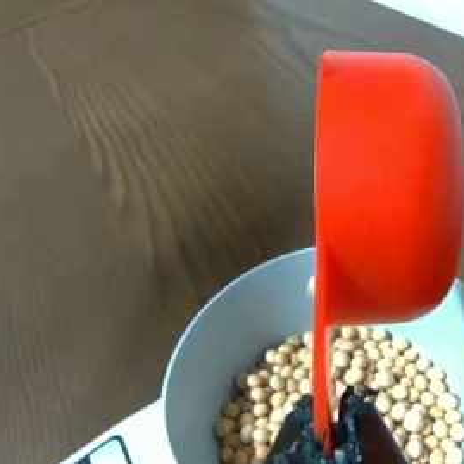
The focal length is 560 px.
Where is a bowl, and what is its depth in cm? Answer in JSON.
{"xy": [259, 309], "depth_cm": 23.7}
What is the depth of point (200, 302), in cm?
34.4
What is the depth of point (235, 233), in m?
0.385
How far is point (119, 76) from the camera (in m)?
0.601
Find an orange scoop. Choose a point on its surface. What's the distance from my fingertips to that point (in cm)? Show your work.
Where the fingertips would meet: at (315, 458), depth ≈ 9.5 cm
Orange scoop: at (388, 149), depth ≈ 10.0 cm
Ahead = object depth - fingertip depth = 10.0 - 9.5 = 0.5 cm
Right of the fingertips ≈ 1.3 cm
Down from the fingertips ≈ -5.3 cm
Total distance = sqrt(ahead^2 + right^2 + down^2) = sqrt(0.5^2 + 1.3^2 + (-5.3)^2) = 5.5 cm
